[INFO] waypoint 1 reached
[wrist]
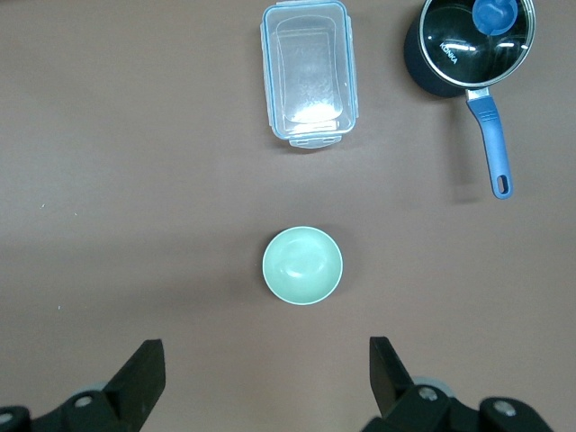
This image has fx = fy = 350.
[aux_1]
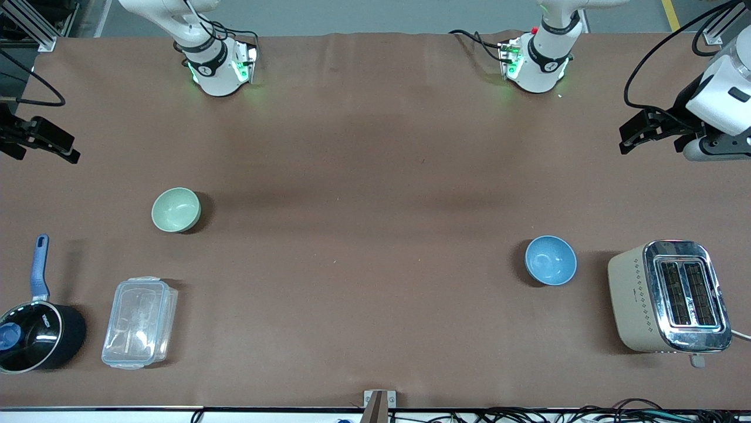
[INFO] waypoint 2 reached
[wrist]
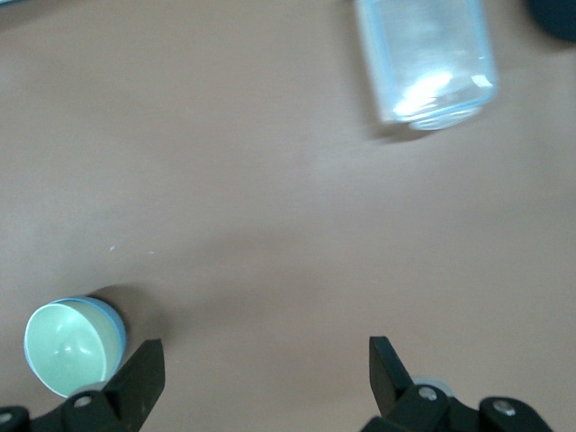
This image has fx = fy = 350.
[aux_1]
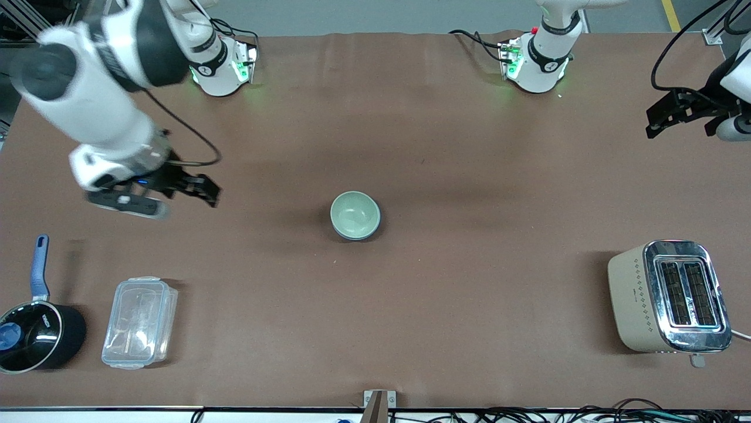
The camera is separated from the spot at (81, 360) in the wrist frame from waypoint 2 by 487mm.
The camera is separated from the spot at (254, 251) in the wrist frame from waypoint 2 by 520mm.
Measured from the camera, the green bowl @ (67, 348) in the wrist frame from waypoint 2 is 485mm away.
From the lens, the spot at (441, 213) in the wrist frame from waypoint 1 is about 626mm away.
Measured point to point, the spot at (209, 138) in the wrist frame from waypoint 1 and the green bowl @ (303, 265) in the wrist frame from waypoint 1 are 281mm apart.
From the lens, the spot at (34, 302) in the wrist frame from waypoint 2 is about 533mm away.
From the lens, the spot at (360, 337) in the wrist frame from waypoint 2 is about 526mm away.
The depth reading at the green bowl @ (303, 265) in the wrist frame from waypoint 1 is 629mm.
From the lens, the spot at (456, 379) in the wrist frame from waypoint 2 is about 528mm away.
